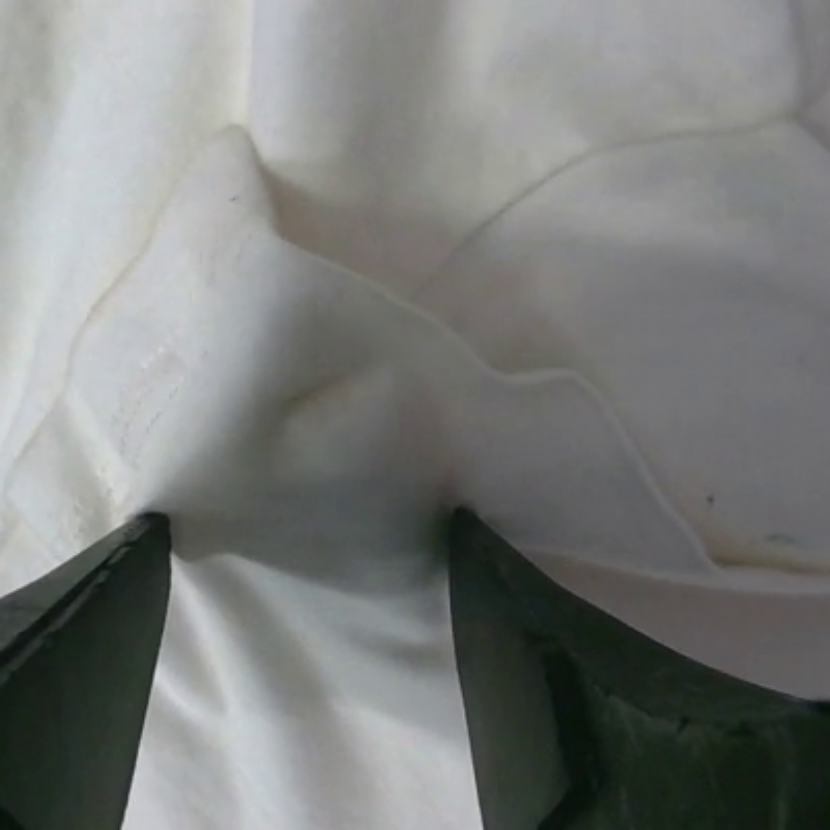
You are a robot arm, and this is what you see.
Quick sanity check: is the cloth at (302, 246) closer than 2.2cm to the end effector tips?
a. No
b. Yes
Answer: a
